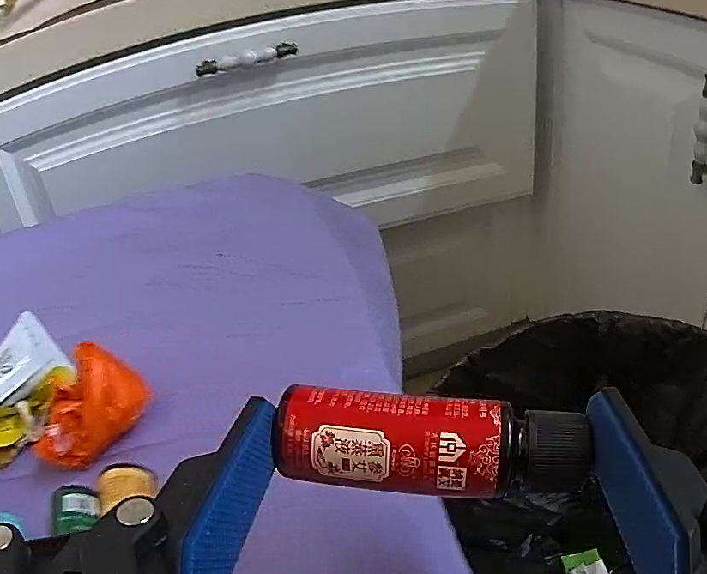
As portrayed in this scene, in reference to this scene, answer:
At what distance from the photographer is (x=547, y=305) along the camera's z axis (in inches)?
34.69

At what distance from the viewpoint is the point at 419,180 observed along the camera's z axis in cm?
71.9

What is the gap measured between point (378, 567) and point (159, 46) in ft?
1.976

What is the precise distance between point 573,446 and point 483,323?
883mm

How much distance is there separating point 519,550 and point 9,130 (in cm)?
68.5

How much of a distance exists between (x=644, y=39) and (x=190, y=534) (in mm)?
614

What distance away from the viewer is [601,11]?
52.4 centimetres

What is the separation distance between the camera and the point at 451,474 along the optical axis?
0.104 m

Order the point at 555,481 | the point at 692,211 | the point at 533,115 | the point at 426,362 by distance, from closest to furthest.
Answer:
the point at 555,481 < the point at 692,211 < the point at 533,115 < the point at 426,362

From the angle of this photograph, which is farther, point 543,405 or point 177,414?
point 543,405

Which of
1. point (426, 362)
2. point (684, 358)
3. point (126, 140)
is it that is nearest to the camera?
point (684, 358)

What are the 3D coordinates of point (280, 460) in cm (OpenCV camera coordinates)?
(-1.7, 3.9, 11.4)

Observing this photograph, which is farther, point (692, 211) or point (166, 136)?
point (166, 136)

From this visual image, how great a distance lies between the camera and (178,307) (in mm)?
289

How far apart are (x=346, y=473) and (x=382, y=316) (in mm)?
167

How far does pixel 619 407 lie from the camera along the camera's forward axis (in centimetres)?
9.5

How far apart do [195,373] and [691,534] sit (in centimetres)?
22.1

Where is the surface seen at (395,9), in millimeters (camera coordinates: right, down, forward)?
(42, -337, 576)

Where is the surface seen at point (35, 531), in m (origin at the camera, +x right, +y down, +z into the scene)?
(-0.138, 0.102, 0.175)

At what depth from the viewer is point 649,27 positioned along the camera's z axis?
0.459m

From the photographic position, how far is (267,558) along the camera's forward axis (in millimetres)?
160

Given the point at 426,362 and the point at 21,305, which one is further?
the point at 426,362

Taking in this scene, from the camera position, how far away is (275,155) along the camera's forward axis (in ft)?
2.113
